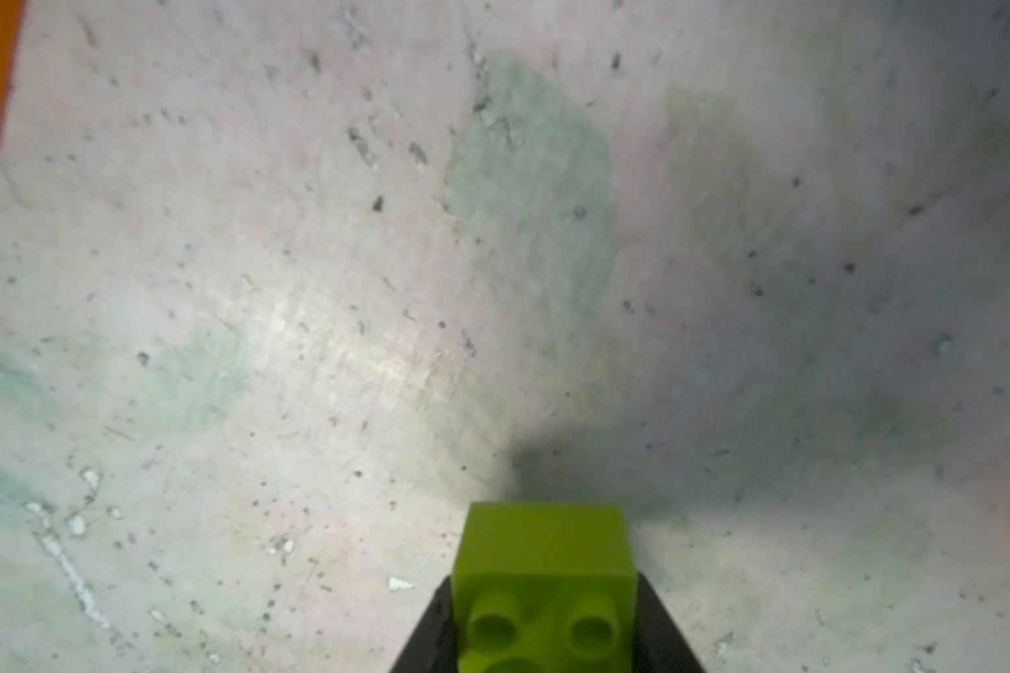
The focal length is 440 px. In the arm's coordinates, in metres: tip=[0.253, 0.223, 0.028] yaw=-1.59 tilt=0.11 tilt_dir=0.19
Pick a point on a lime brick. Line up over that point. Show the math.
Lime brick: pixel (545, 607)
Going straight down, the gripper lands at: (536, 592)
Gap right in the picture ≈ 0.002 m
Gap up in the picture ≈ 0.011 m (as if seen from straight overhead; perspective puts the point's pixel below the landing spot)
Picture right, in the arm's axes = (cos(yaw), sin(yaw)) = (cos(-1.59), sin(-1.59)) = (-0.019, -1.000)
Picture up, in the arm's axes = (-sin(yaw), cos(yaw)) = (1.000, -0.019)
Move = gap right * picture right + gap up * picture up = 0.002 * (-0.019, -1.000) + 0.011 * (1.000, -0.019) = (0.011, -0.002) m
New position = tip + move = (0.253, 0.223) + (0.011, -0.002) = (0.264, 0.221) m
Distance to move = sqrt(0.011^2 + (-0.002)^2) = 0.011 m
Already lined up (within 0.02 m)? 0.011 < 0.02, so yes
